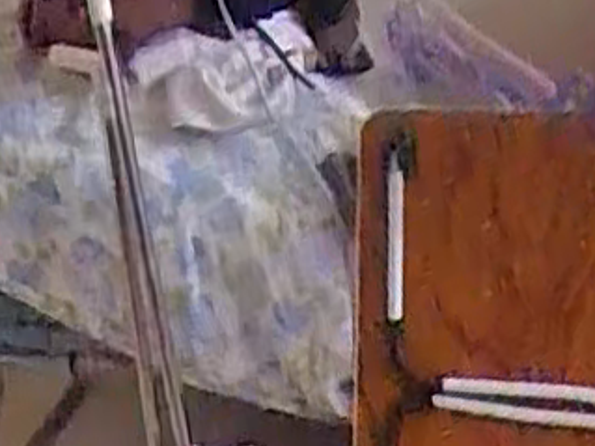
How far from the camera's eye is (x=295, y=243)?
1487 millimetres

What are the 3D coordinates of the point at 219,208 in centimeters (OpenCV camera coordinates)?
(-9.3, -1.8, 145.4)

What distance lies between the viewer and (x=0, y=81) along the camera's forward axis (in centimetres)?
150.8

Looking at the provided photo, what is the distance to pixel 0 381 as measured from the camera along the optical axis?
161.0 cm

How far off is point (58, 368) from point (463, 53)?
79.1cm

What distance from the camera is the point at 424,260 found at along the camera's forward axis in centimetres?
152.2

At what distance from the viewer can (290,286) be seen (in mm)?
1494

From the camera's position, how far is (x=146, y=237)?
1467 mm

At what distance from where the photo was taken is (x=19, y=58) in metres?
1.41

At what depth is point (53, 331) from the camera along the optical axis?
152.2 cm

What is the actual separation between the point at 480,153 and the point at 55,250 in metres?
0.52

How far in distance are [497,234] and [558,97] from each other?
0.17 metres

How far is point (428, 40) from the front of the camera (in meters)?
1.87

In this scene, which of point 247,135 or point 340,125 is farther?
point 340,125

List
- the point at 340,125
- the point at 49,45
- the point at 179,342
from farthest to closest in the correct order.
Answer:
the point at 340,125 → the point at 179,342 → the point at 49,45

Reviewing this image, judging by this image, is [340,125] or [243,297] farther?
[340,125]

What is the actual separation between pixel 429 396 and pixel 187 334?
0.30m

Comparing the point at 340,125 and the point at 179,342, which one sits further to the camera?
the point at 340,125

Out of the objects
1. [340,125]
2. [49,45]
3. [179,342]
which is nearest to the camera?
[49,45]

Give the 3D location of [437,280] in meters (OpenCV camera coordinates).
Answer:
(0.170, 0.071, 1.521)

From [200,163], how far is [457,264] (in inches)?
13.56

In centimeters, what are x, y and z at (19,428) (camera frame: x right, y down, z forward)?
(-39.0, 28.8, 167.3)

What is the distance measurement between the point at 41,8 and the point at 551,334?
71.4cm
